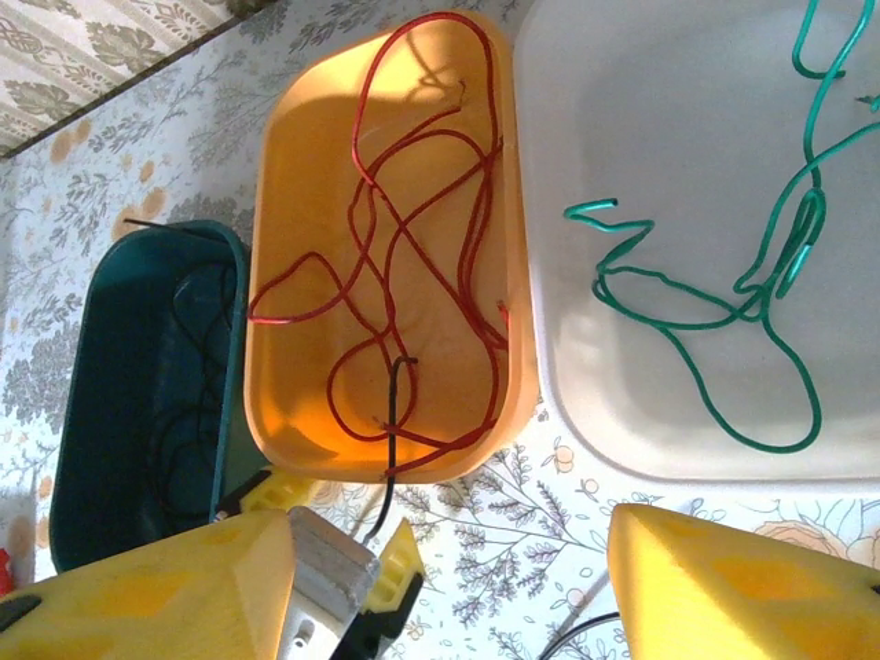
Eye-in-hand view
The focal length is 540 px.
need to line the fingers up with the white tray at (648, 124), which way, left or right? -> Right.
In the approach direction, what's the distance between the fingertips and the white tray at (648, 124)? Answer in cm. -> 23.2 centimetres.
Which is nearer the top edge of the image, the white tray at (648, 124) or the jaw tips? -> The white tray at (648, 124).
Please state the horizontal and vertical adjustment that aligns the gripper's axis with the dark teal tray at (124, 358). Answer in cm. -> Left by 24.2 centimetres / down by 11.9 centimetres.
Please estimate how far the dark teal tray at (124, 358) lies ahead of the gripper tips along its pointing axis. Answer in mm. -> 290 millimetres.
